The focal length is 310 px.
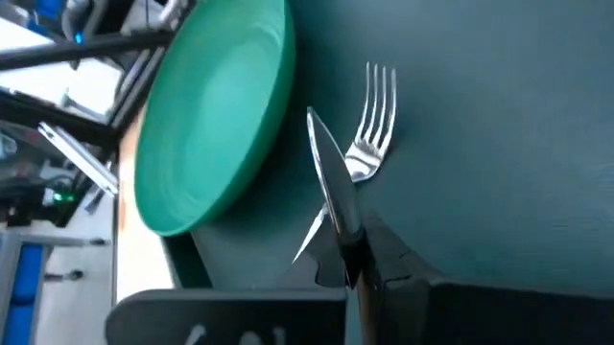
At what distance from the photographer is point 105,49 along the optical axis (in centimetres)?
49.0

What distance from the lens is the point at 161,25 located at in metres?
0.49

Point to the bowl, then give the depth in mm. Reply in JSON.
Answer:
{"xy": [216, 115], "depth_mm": 337}

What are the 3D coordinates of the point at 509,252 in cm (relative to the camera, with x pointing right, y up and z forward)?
(8.8, -3.4, 13.5)

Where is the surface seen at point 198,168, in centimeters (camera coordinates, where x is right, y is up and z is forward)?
(-11.9, 0.6, 33.4)

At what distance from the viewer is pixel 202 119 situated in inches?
14.03

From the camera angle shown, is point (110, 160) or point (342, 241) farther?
point (110, 160)

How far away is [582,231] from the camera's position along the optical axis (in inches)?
4.74

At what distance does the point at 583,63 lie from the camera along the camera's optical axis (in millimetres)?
133

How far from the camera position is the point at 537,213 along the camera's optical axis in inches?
5.17

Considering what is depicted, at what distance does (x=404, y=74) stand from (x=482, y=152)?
7.1 centimetres

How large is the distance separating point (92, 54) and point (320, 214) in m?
0.50

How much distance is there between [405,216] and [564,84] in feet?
0.31

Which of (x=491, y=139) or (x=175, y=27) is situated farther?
(x=175, y=27)

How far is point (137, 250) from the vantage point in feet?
1.32

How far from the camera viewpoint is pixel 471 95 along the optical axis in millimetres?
162

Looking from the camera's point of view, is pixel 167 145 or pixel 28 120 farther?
pixel 28 120

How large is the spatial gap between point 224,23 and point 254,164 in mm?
211
